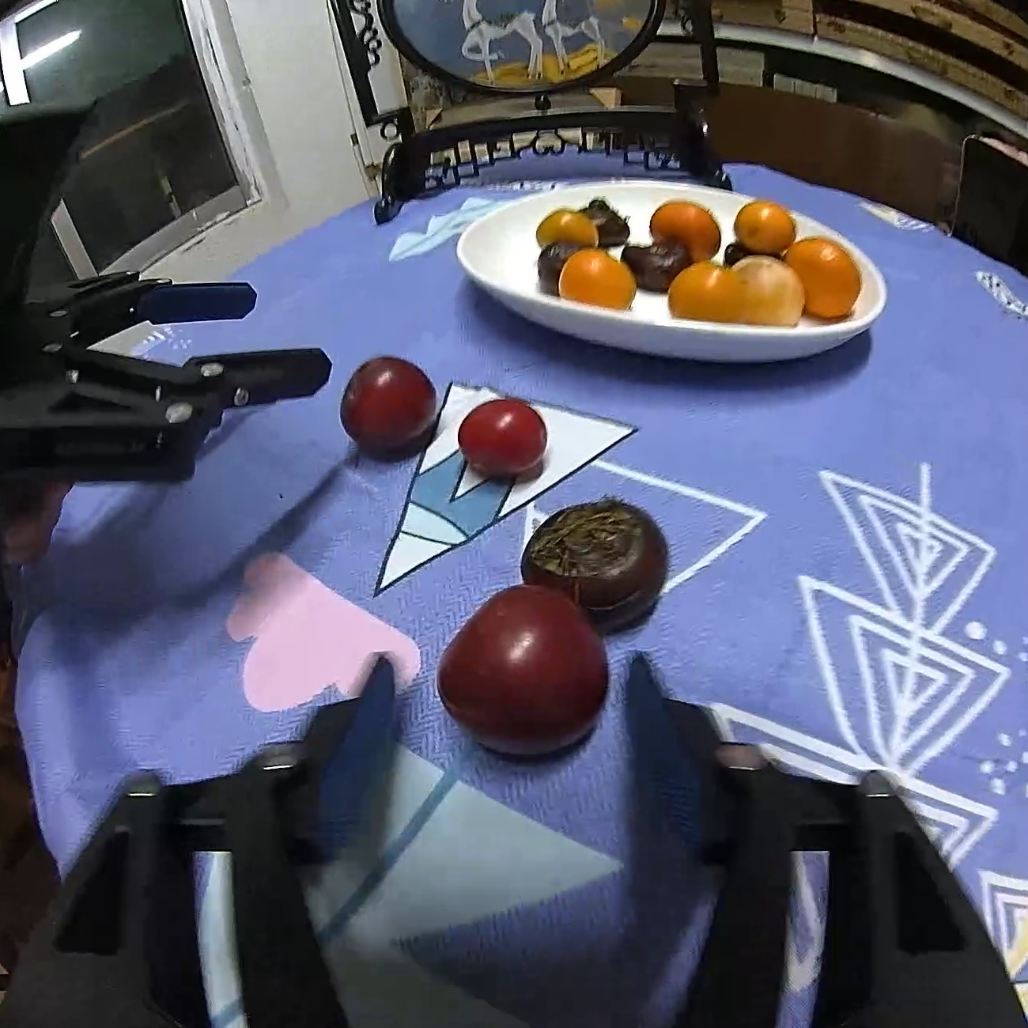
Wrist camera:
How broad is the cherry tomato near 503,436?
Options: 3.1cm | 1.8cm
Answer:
3.1cm
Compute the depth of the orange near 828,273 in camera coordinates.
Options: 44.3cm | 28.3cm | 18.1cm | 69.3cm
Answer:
18.1cm
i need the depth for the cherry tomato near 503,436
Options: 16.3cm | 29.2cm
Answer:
16.3cm
